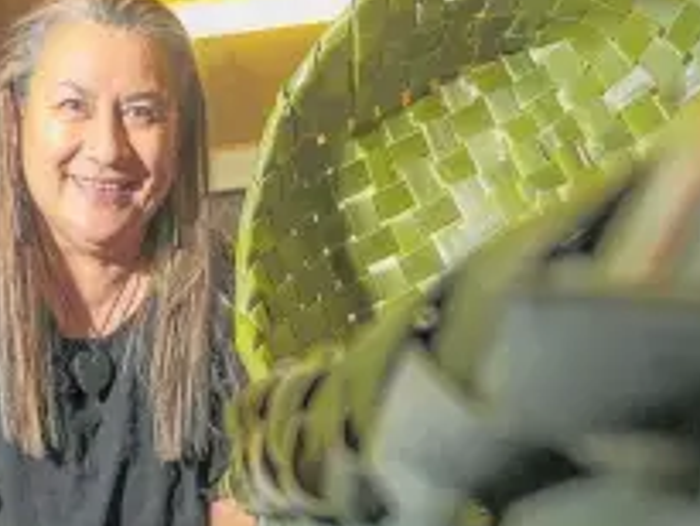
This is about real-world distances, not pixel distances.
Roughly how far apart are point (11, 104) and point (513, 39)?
0.53 meters

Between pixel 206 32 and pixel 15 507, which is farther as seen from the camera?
pixel 206 32

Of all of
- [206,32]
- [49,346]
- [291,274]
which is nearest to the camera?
[291,274]

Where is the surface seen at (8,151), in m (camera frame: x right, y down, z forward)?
(-0.23, -0.08, 0.91)

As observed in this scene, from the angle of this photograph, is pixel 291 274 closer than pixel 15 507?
Yes

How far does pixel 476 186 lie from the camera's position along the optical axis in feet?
1.46

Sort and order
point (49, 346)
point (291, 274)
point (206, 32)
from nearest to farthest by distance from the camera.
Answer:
point (291, 274) < point (49, 346) < point (206, 32)

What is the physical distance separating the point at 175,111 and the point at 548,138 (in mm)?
484

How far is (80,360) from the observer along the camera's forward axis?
86cm

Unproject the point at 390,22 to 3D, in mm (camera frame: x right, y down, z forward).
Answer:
(12, -72, 413)

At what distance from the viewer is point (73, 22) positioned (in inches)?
34.4

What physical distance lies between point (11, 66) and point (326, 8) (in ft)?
5.24

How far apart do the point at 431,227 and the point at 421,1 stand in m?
0.07

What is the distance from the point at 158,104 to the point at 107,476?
0.24 meters

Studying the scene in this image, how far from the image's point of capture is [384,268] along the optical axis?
0.44m

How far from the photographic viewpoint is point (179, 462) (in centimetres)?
90

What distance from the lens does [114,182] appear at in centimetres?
86

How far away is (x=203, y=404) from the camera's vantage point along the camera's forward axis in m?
0.88

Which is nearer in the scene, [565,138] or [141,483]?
[565,138]

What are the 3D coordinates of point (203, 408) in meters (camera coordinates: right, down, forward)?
(-0.10, 0.09, 0.88)

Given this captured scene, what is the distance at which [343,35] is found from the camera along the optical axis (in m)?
0.41

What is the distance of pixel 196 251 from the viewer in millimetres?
911

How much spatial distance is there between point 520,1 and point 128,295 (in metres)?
0.53
